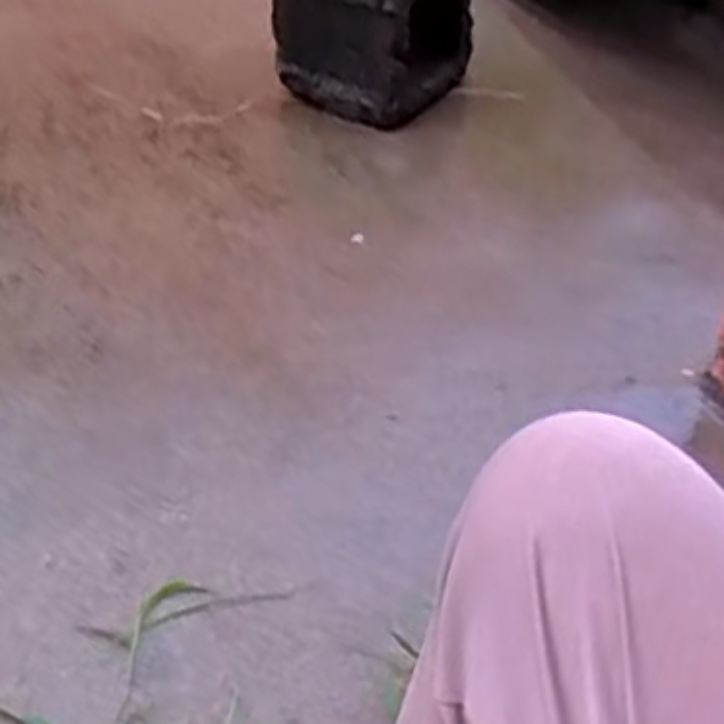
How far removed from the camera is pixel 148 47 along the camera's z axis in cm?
175.6

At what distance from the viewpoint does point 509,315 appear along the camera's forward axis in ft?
4.072

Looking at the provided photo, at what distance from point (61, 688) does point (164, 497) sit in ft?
0.670

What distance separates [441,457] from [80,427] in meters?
0.330

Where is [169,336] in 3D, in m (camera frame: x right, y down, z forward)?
(-0.197, -0.026, 1.178)

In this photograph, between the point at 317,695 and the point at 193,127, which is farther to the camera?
the point at 193,127

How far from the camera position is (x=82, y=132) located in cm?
153.9

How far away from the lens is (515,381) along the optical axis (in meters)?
1.143

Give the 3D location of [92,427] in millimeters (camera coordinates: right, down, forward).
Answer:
(-246, 61, 1046)

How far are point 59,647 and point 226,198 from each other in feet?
2.275

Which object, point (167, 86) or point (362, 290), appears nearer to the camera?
point (362, 290)

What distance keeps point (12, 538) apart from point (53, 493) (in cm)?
5.6

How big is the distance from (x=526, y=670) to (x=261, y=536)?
22.95 inches

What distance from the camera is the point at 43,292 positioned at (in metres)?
1.222

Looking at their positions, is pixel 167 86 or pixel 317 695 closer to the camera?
pixel 317 695

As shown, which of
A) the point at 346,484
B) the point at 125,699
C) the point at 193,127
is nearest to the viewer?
the point at 125,699

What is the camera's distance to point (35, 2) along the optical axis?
1.920 metres

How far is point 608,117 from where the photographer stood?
5.654ft

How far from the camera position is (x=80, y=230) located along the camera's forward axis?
4.357 ft

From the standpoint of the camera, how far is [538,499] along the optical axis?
38.2 cm

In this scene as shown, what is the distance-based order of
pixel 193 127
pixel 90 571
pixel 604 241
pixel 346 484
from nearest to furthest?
pixel 90 571, pixel 346 484, pixel 604 241, pixel 193 127

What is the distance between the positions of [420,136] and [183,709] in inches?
36.79

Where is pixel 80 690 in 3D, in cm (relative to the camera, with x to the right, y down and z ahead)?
(-20.2, 23.6, 81.4)
